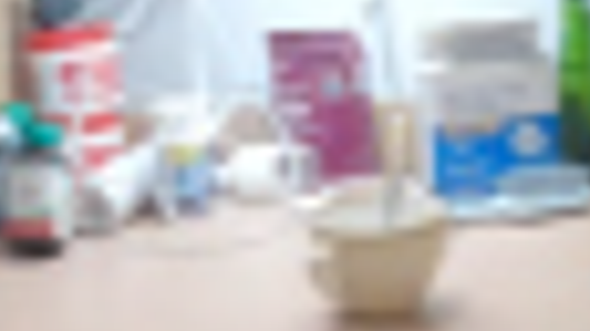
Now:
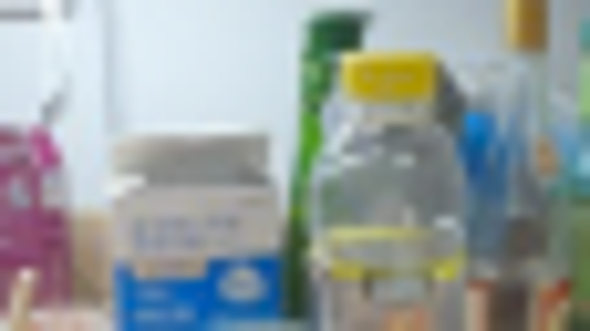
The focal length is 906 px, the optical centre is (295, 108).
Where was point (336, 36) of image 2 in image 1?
out of view
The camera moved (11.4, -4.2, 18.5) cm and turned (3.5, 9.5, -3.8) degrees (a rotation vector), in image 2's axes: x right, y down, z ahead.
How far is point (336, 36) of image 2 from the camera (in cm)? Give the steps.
Same point in image 1: out of view, so can't triangulate
Depth ≈ 67.8 cm
